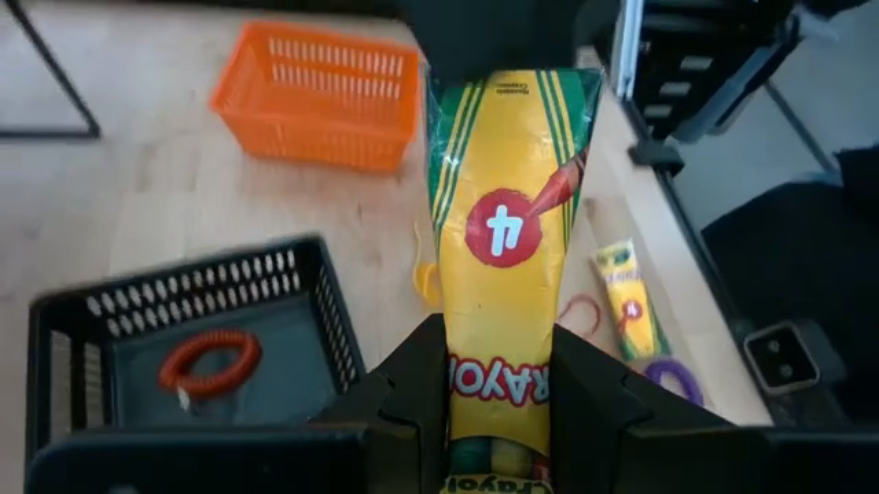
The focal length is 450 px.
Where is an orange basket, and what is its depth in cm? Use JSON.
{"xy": [316, 93], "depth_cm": 41.3}
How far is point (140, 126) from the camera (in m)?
0.362
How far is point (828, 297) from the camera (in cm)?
56.6
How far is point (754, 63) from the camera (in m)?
0.977
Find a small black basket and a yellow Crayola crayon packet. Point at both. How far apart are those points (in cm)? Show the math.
Small black basket: at (107, 327), depth ~ 26.2 cm
Yellow Crayola crayon packet: at (642, 338), depth ~ 31.9 cm
Difference in the image plane ~ 34.3 cm
Depth difference = 31.9 - 26.2 = 5.7 cm
Total distance = sqrt(difference in the image plane**2 + depth difference**2) = sqrt(34.3**2 + 5.7**2) = 34.8 cm
